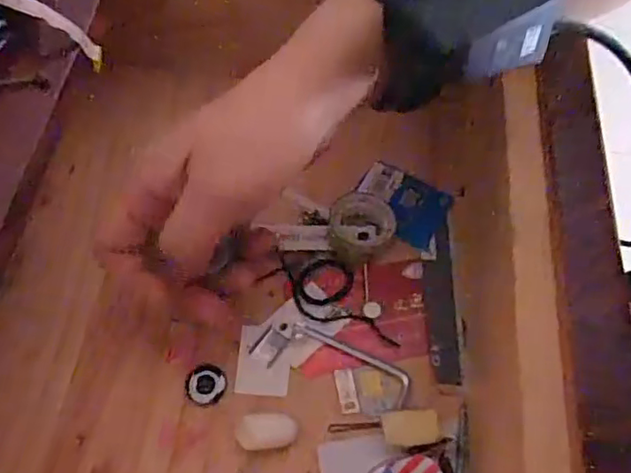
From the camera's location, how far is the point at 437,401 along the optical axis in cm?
28.4

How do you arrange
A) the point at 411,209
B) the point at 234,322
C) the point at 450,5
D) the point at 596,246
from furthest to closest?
1. the point at 411,209
2. the point at 234,322
3. the point at 596,246
4. the point at 450,5

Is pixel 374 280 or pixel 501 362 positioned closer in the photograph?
pixel 501 362

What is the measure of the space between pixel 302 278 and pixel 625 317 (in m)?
0.158

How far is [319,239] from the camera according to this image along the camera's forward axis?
0.325 metres

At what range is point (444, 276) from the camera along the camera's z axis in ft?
1.046

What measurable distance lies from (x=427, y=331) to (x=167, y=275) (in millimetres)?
139

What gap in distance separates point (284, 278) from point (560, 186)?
0.145 metres

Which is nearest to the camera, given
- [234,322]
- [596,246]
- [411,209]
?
[596,246]

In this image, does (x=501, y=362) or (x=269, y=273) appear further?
(x=269, y=273)

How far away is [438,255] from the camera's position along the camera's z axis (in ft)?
1.063

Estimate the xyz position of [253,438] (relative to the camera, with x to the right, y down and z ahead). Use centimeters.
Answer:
(-2.8, 9.3, 26.6)

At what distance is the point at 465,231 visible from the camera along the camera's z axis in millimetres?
322

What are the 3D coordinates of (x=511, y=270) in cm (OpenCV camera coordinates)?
(9.9, 1.7, 29.4)

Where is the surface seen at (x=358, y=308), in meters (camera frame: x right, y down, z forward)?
(0.023, 0.038, 0.308)

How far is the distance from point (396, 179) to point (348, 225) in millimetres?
44

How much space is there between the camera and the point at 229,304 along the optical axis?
0.306 metres

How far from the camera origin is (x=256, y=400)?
11.22 inches

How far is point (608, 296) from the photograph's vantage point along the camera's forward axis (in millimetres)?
272

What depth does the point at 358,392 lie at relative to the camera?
28.6cm

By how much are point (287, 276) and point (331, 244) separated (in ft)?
0.102

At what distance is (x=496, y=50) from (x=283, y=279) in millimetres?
154
